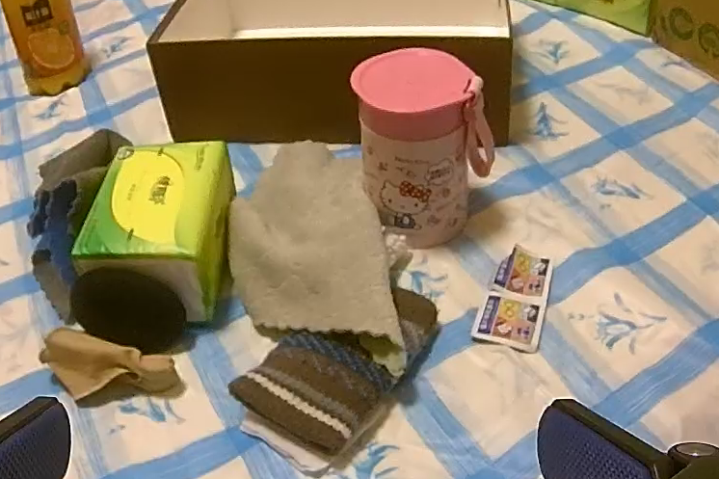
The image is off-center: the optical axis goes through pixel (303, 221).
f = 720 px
Can you work out the 3D position of the green tissue pack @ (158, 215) relative to the camera? Please use x right, y down, z forward and give the numbers in inches.

(-4.3, -0.4, 20.8)

Compute the position of the pink Hello Kitty cup relative to the camera in inches. Axis convention: x right, y down, z forward.

(3.3, -3.8, 20.1)

